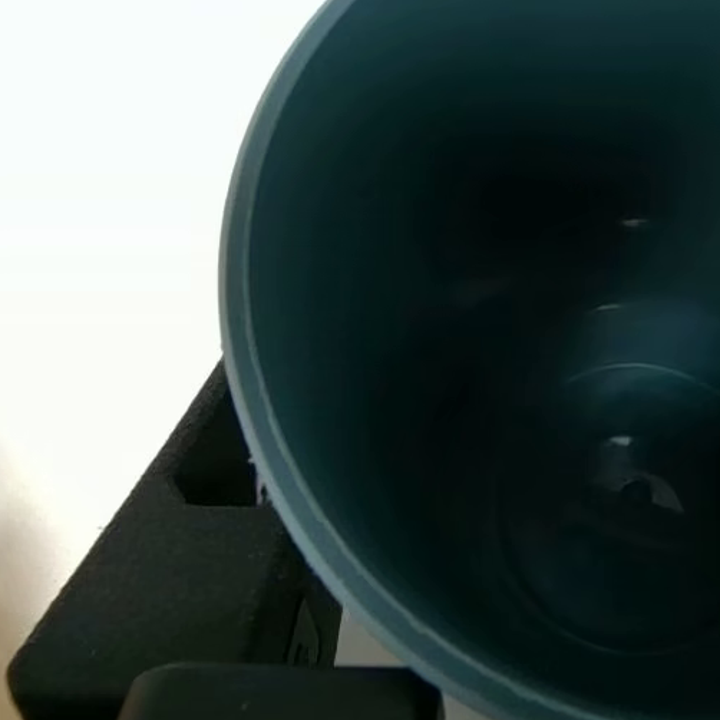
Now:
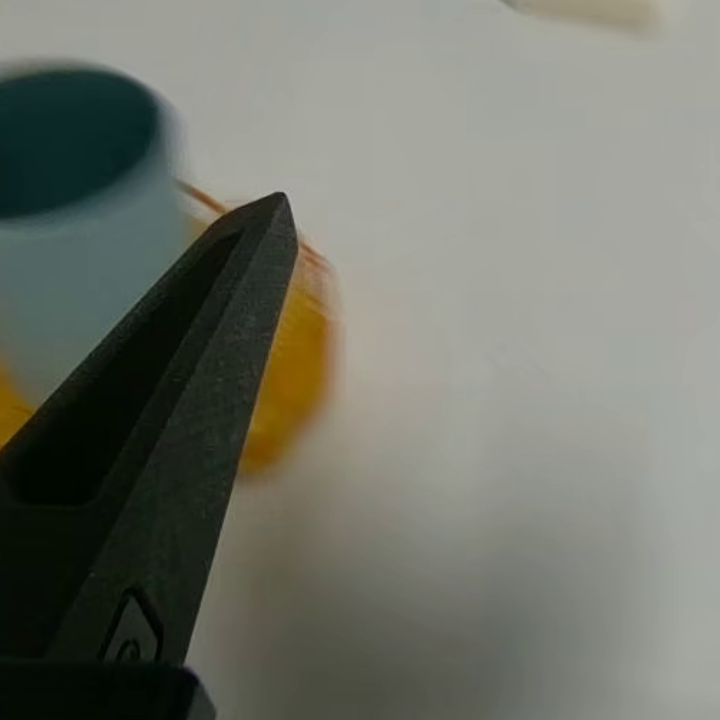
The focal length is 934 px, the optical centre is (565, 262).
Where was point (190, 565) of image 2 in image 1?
on the gripper
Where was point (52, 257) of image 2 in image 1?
out of view
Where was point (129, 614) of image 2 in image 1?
on the gripper
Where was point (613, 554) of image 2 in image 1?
out of view
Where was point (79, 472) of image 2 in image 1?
on the gripper
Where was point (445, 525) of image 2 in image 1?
out of view
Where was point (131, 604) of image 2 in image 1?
on the gripper
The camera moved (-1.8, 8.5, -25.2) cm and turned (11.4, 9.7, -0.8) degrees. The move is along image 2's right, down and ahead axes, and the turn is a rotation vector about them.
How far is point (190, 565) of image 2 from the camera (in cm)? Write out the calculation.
In image 1: it moves with the camera, so can't triangulate
Estimated depth ≈ 8.5 cm
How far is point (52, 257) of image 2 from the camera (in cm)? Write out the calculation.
In image 1: out of view, so can't triangulate
Estimated depth ≈ 23.0 cm
